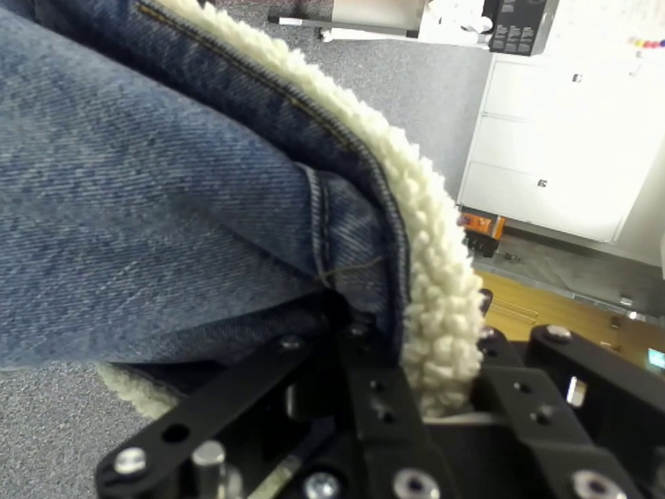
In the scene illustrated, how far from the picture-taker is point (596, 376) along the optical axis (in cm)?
11.6

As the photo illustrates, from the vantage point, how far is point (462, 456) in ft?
0.30

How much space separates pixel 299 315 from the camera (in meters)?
0.14

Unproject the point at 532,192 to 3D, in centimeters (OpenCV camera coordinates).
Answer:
(259.4, -74.1, 657.8)

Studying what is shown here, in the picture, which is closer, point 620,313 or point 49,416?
point 49,416

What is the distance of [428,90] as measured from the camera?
4.42 metres

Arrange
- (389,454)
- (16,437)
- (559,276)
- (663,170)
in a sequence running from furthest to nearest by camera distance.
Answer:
1. (559,276)
2. (663,170)
3. (16,437)
4. (389,454)

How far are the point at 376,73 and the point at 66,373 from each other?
2.66m

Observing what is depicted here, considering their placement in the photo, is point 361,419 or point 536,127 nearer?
point 361,419

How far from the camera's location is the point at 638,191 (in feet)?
19.77

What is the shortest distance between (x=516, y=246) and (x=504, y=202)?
2.460 ft

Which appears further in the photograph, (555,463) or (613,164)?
(613,164)

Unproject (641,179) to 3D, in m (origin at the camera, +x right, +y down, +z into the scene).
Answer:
(3.543, -0.816, 5.953)

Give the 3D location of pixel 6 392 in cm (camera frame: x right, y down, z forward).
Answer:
(-110.2, 48.6, 150.9)

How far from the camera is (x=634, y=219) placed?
6.16m

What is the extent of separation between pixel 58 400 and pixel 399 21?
2010 millimetres

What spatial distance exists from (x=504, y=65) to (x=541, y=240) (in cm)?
241.8

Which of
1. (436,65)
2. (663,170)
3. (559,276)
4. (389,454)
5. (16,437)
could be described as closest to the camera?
(389,454)

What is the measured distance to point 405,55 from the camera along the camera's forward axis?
3691 mm

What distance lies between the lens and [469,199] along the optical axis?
699.8 centimetres

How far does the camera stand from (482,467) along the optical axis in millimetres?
90

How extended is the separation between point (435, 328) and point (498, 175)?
700.3 cm

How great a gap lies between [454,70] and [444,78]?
28.9 centimetres
